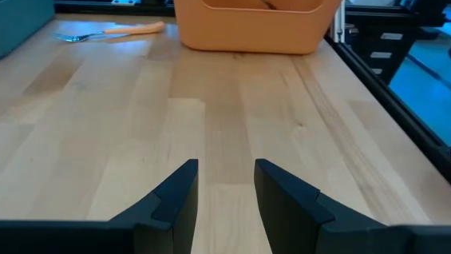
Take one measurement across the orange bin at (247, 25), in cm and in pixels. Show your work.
Actual span ≈ 24.1 cm
Edge pixels: (176, 15), (333, 15)
Span in the image = 333 - 176 = 157 px
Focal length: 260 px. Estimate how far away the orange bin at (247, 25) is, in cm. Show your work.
Depth = focal length · actual span / span in the image = 260 · 24.1 / 157 = 39.9 cm
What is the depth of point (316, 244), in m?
0.06
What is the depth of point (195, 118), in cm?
30.2
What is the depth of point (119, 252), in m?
0.04
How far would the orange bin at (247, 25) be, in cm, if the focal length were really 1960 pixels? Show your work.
Depth = focal length · actual span / span in the image = 1960 · 24.1 / 157 = 300.9 cm
